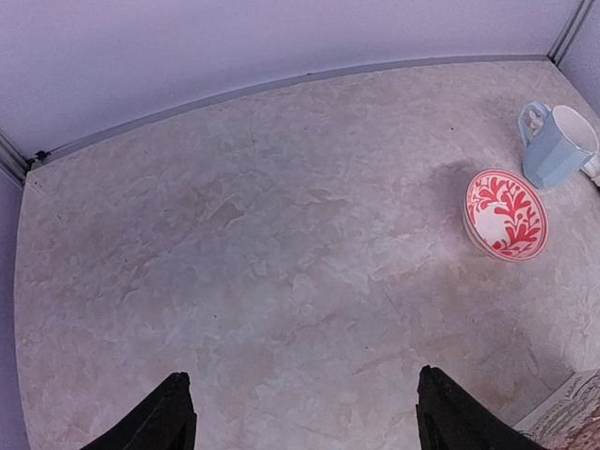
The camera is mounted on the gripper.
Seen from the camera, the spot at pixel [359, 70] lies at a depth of 51 centimeters.
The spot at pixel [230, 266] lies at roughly 36 centimeters from the camera.
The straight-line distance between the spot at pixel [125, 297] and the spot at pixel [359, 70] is 49 centimeters.
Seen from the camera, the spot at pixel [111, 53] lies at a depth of 37 centimeters.
